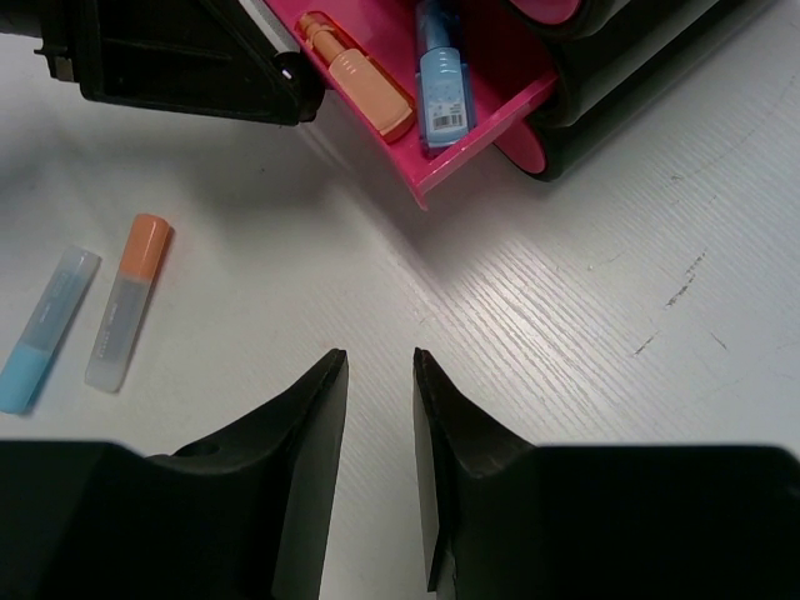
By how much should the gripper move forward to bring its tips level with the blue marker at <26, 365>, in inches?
3.5
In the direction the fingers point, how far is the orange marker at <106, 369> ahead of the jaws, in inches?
3.4
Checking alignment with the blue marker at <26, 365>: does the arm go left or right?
left
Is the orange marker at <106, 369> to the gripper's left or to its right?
left
